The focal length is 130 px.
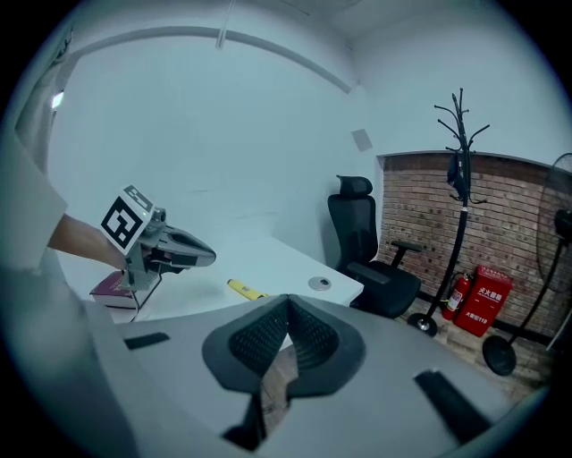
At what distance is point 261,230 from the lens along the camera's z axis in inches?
32.26

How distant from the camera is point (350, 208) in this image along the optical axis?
980mm

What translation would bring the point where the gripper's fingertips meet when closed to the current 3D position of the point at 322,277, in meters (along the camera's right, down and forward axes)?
(0.117, 0.104, 0.305)

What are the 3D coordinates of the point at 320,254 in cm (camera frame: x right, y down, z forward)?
(28.8, 22.7, 116.0)

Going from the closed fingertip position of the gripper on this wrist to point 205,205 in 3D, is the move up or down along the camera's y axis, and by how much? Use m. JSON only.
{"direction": "up", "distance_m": 0.173}

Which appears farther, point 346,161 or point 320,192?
point 346,161

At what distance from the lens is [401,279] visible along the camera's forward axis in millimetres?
790

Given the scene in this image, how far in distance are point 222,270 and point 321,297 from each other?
358 mm

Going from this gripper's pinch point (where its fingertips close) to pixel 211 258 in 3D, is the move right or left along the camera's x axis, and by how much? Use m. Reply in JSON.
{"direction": "left", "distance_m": 0.129}

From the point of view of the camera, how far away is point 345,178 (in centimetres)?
93.4

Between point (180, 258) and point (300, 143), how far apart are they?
3.177ft

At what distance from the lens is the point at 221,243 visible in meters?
0.702

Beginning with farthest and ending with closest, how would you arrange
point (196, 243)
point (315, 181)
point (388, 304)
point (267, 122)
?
1. point (315, 181)
2. point (267, 122)
3. point (388, 304)
4. point (196, 243)

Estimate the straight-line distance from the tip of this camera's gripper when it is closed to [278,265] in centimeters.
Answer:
41.2

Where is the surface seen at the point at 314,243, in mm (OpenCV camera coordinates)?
(216, 123, 1089)

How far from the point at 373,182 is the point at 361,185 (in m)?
0.394

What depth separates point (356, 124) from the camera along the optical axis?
1.063 meters

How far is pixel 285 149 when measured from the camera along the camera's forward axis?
31.61 inches

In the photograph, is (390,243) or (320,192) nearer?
(320,192)

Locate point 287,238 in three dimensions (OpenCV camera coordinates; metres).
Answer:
(-0.002, 0.068, 0.935)

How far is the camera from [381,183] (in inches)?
50.38

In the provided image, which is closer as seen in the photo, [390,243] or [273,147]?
[273,147]

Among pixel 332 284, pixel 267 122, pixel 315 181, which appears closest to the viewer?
pixel 332 284

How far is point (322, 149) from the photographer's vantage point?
0.966m

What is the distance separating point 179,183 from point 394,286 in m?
1.410

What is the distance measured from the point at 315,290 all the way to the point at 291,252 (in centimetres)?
26.8

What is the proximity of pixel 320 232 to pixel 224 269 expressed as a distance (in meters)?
0.823
